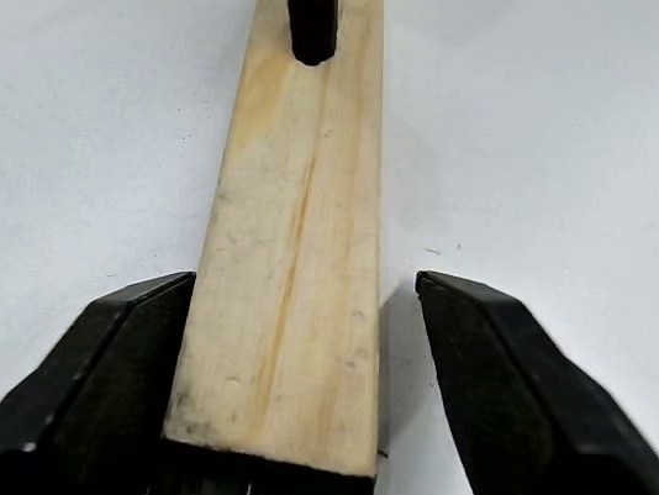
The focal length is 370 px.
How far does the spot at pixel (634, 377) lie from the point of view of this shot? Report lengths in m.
roughly 0.100 m
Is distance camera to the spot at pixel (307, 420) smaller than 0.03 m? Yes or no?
no
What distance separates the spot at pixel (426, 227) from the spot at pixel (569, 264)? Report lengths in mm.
roughly 41 mm
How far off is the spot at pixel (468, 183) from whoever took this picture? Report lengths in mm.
roughly 116 mm
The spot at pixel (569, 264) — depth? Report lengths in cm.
roughly 11.0 cm
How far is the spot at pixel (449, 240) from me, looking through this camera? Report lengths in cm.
roughly 11.0 cm
